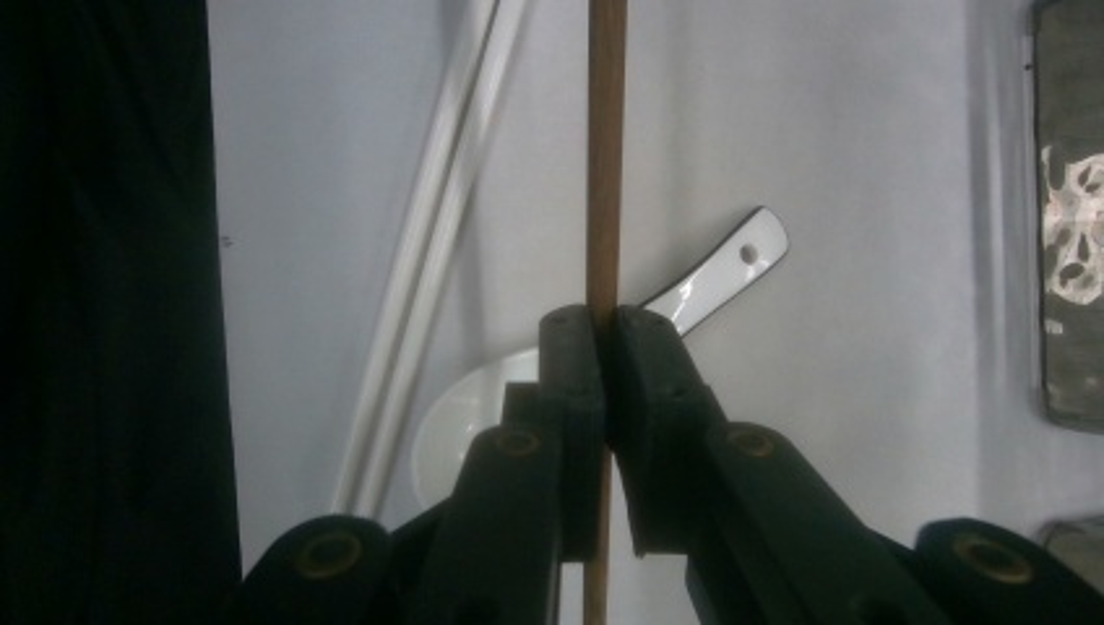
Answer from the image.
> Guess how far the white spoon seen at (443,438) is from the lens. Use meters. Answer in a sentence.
The camera depth at the white spoon seen at (443,438) is 0.148 m.
